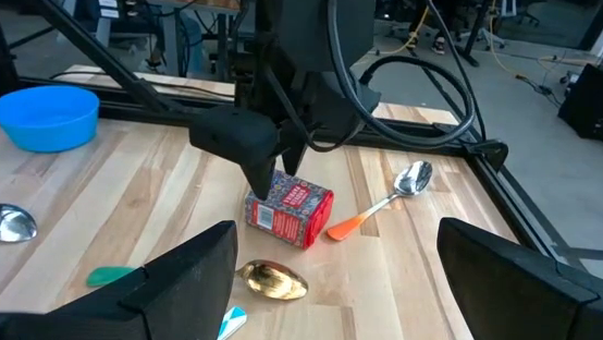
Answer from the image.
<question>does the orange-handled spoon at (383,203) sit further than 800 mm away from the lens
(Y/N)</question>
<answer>N</answer>
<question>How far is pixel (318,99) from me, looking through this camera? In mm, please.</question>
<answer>That's 297 mm.</answer>
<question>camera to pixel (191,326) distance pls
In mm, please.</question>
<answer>That's 75 mm.</answer>
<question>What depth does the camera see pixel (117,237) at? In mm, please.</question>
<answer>Looks like 370 mm.</answer>
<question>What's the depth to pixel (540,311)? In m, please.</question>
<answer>0.065 m or so.</answer>
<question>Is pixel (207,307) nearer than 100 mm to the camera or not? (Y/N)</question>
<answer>Y</answer>
